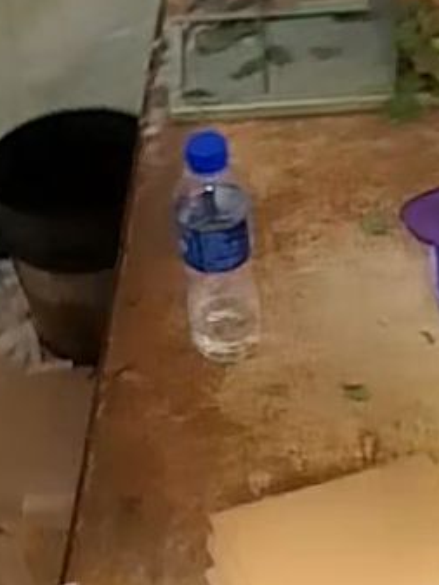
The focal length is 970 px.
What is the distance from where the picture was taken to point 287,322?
90.3 cm

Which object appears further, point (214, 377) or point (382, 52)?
point (382, 52)

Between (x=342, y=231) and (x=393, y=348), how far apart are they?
0.169 meters

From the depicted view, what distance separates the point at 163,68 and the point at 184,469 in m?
0.605

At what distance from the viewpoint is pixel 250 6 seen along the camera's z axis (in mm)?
1193

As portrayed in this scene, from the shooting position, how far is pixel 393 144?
3.557 feet

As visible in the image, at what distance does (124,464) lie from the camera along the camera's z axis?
0.783 m

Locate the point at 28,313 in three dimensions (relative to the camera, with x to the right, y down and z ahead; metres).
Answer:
(-0.374, 0.042, 1.908)

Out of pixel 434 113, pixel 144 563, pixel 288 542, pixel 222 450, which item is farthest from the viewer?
pixel 434 113

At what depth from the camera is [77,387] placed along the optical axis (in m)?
1.884

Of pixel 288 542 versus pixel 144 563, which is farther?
pixel 144 563

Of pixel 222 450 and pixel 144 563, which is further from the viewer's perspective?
pixel 222 450

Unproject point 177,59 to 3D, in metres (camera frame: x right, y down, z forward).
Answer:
(-0.049, -0.277, 1.183)

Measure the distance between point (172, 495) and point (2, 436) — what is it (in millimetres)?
1242

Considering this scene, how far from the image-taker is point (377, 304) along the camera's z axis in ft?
2.949

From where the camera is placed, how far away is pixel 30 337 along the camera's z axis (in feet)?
6.301

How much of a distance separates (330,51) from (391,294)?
39.1 cm

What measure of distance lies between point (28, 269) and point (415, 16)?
2.689 feet

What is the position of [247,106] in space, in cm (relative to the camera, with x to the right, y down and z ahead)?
(3.1, -20.4, 108.7)

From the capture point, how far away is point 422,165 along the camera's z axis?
41.58 inches

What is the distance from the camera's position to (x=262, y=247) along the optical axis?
94.7cm

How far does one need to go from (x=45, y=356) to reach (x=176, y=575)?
4.119 ft

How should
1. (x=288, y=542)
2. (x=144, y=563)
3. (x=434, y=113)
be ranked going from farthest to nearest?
1. (x=434, y=113)
2. (x=144, y=563)
3. (x=288, y=542)
